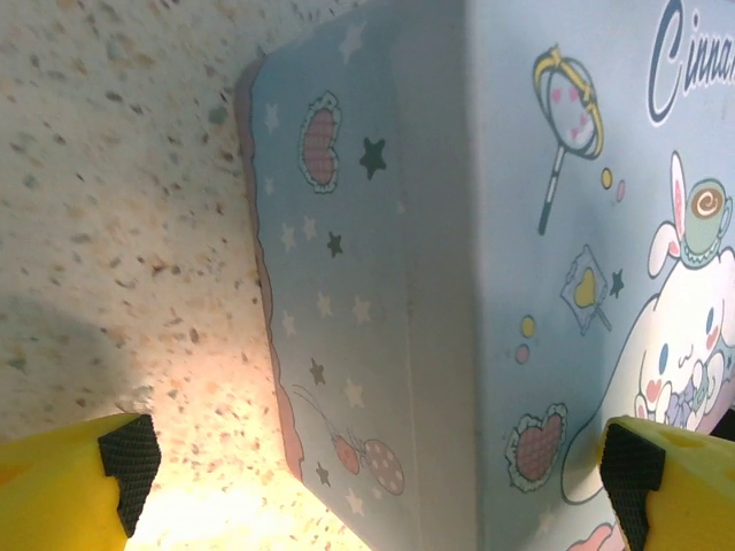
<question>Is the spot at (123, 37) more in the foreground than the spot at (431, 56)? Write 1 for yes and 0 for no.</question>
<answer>0</answer>
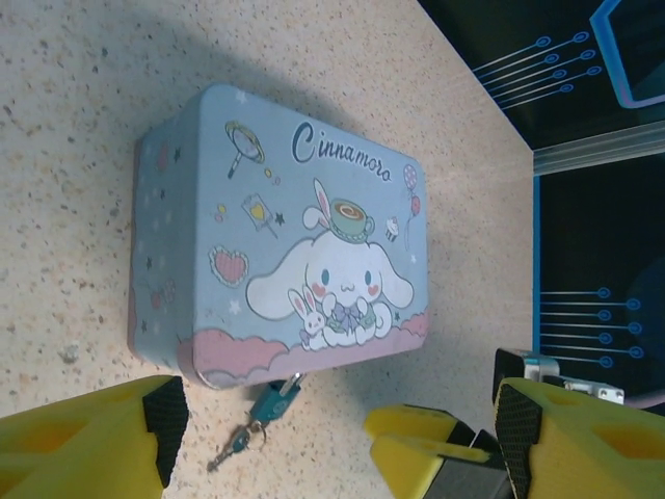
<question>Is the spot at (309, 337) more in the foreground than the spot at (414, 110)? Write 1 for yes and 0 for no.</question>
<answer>1</answer>
